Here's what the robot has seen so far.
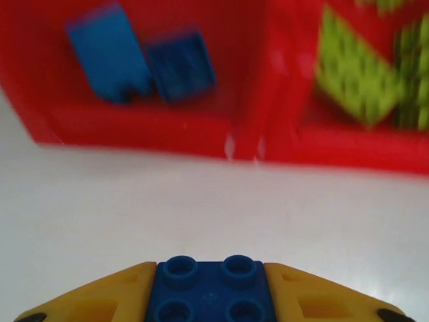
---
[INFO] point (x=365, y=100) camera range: 172 millimetres
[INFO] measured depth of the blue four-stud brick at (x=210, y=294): 70 millimetres
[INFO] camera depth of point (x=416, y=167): 163 millimetres
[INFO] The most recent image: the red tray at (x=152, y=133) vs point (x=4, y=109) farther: Point (x=4, y=109)
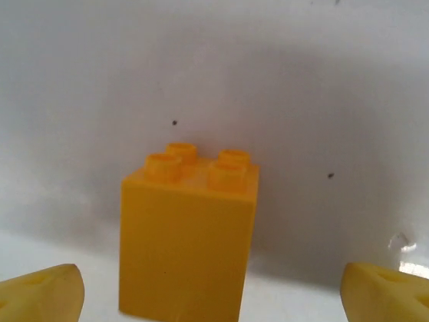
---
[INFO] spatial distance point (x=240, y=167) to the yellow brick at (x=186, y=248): 23 millimetres
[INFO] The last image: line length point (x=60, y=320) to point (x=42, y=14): 94 millimetres
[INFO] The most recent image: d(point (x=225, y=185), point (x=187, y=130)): 33 millimetres
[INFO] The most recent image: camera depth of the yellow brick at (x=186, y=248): 71 millimetres
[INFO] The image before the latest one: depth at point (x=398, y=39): 187 millimetres
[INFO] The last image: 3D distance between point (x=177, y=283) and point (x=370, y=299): 50 millimetres
